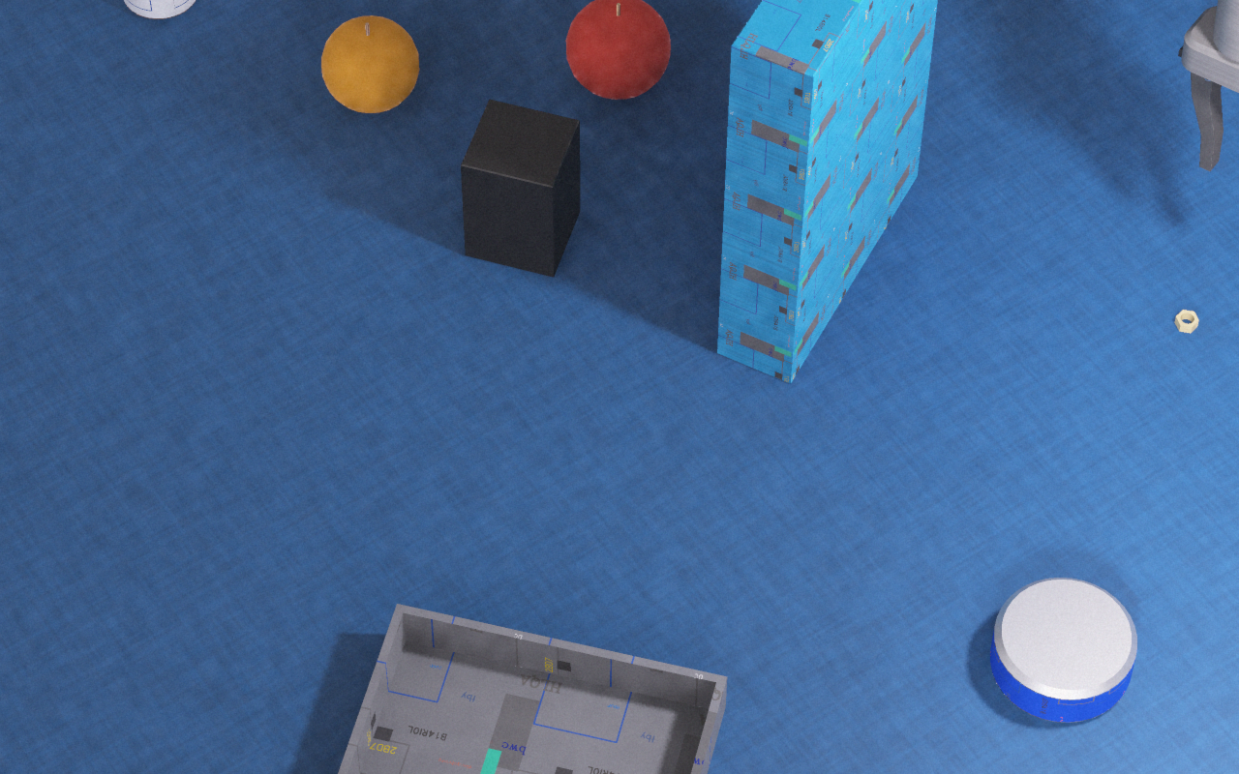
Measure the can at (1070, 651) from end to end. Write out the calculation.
Actual size ≈ 8.4 cm
Edge pixels: (993, 636), (1134, 664)
Size in pixels = √((1134 - 993)² + (664 - 636)²) = 144 px
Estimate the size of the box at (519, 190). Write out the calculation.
Actual size ≈ 10.8 cm
Edge pixels: (502, 265), (539, 110)
Size in pixels = √((539 - 502)² + (265 - 110)²) = 159 px
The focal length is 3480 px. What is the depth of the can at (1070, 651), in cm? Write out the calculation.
Depth = focal length × actual size / size in pixels = 3480 × 8.4 / 144 = 203.0 cm
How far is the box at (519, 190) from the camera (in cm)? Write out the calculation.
Depth = focal length × actual size / size in pixels = 3480 × 10.8 / 159 = 236.4 cm
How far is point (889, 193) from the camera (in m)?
2.25
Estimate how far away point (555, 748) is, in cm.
205.1
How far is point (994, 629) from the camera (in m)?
2.07
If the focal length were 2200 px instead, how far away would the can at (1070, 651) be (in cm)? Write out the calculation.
Depth = focal length × actual size / size in pixels = 2200 × 8.4 / 144 = 128.3 cm
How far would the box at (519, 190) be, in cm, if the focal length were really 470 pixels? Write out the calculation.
Depth = focal length × actual size / size in pixels = 470 × 10.8 / 159 = 31.9 cm
